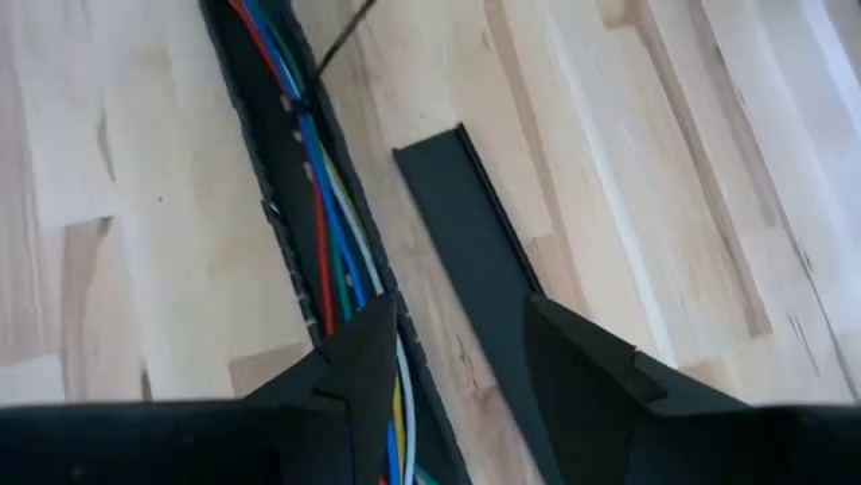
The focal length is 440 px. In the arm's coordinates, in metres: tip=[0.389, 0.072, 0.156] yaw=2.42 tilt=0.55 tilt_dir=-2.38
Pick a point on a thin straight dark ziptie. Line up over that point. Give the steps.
Thin straight dark ziptie: at (351, 27)
Spot straight below the gripper: (428, 321)
Error right in the picture ≈ -0.056 m
Error up in the picture ≈ 0.203 m
Picture right, in the arm's axes = (cos(yaw), sin(yaw)) = (cos(2.42), sin(2.42)) = (-0.751, 0.661)
Picture up, in the arm's axes = (-sin(yaw), cos(yaw)) = (-0.661, -0.751)
Move = error right × picture right + error up × picture up = -0.056 × (-0.751, 0.661) + 0.203 × (-0.661, -0.751) = (-0.092, -0.189) m
Goal = tip + move = (0.389, 0.072) + (-0.092, -0.189) = (0.297, -0.117) m
Length of the move = √((-0.092)² + (-0.189)²) = 0.210 m
Lined up before the move (within 0.02 m)? 0.210 ≥ 0.02, so no
